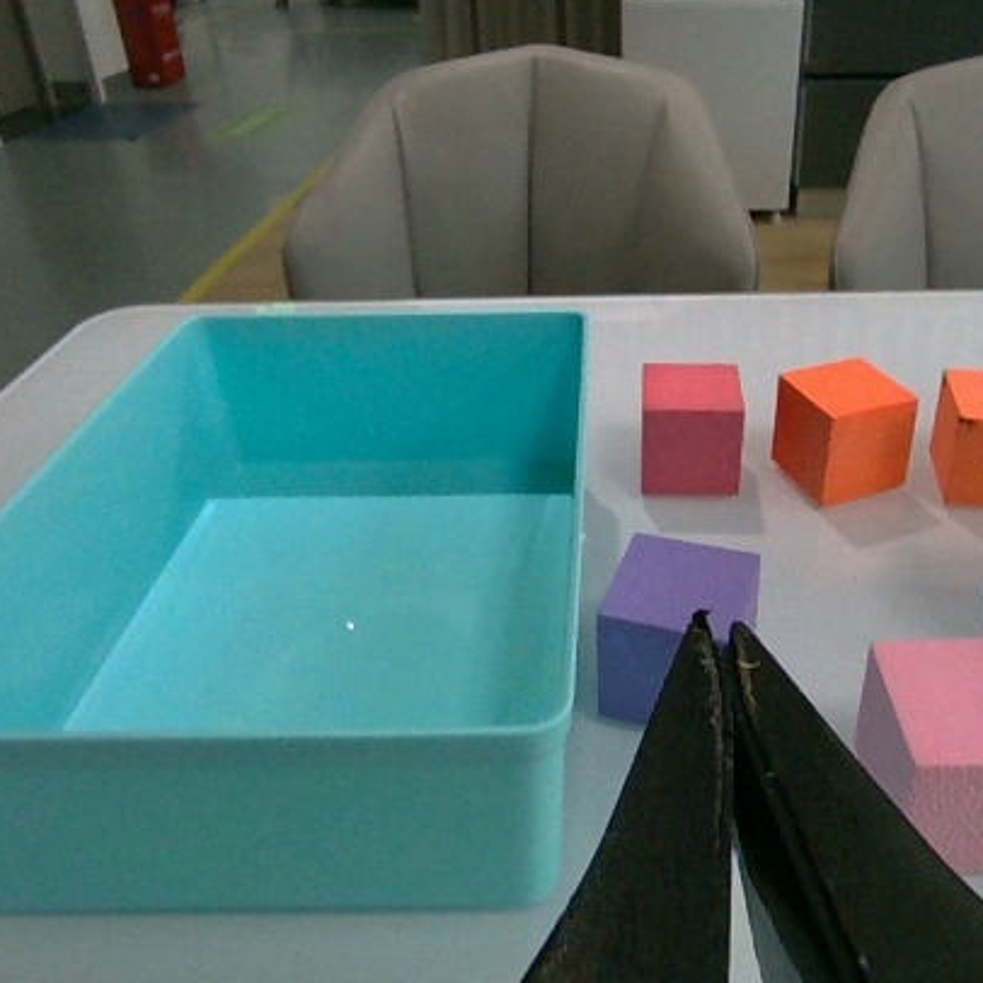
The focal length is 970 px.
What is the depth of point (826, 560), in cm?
53.1
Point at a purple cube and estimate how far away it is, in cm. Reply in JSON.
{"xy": [667, 582], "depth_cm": 41.6}
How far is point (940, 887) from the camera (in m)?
0.06
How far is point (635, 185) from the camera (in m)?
1.01
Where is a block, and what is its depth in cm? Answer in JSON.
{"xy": [962, 734], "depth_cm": 33.8}
